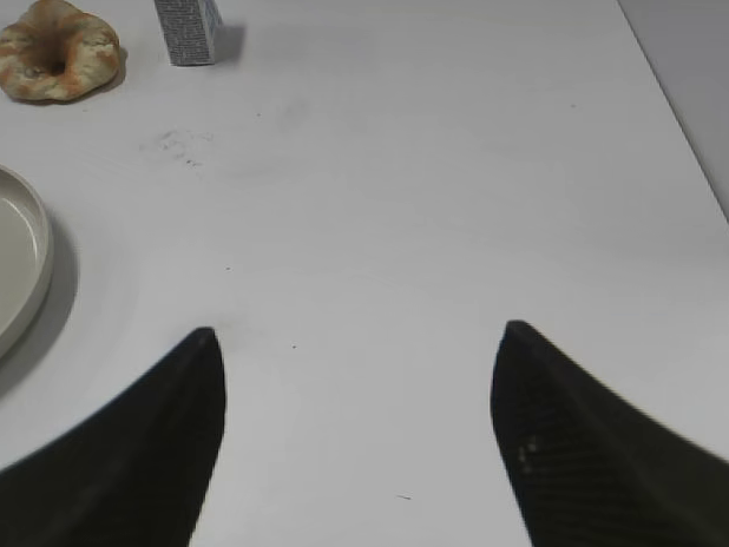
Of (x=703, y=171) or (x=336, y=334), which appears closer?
(x=336, y=334)

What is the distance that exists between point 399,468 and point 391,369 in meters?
0.06

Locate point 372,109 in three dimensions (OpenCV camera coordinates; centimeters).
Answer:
(0.7, -14.2, 49.3)

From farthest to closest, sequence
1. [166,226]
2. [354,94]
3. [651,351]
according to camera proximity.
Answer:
[354,94] > [166,226] > [651,351]

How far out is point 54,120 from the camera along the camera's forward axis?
1.663 feet

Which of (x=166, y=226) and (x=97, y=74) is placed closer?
(x=166, y=226)

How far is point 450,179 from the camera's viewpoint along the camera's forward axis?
43.9cm

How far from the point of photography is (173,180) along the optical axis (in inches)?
17.95

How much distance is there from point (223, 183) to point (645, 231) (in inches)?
12.23

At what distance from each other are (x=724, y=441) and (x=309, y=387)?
0.750 ft

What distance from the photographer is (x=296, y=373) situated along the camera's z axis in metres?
0.36

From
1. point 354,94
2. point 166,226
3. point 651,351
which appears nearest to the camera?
point 651,351

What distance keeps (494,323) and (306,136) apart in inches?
8.88

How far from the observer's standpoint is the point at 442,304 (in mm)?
375

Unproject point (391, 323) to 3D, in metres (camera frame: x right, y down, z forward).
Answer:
(0.017, 0.032, 0.370)

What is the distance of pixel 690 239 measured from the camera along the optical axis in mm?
390

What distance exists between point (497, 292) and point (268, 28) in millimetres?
370

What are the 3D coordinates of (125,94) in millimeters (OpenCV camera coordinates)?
(-216, -162, 523)

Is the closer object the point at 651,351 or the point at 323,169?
the point at 651,351

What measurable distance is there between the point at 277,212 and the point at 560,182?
0.21 m

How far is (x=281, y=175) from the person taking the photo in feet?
1.49

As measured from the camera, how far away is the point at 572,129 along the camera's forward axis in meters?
0.46

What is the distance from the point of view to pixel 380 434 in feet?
1.09
